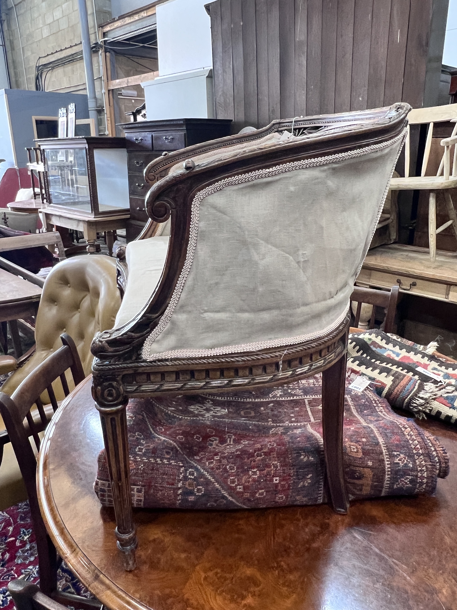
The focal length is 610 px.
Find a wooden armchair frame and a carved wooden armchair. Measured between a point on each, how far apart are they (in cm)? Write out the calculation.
Wooden armchair frame: pixel (234, 367), depth ≈ 103.5 cm
Carved wooden armchair: pixel (249, 276), depth ≈ 98.0 cm
Difference across the image ≈ 15.5 cm
Depth difference = 103.5 - 98.0 = 5.5 cm
Straight-line distance = √(difference across the image² + depth difference²) = √(15.5² + 5.5²) = 16.4 cm
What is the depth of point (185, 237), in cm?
94.5
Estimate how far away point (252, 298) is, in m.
1.00
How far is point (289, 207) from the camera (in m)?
0.96
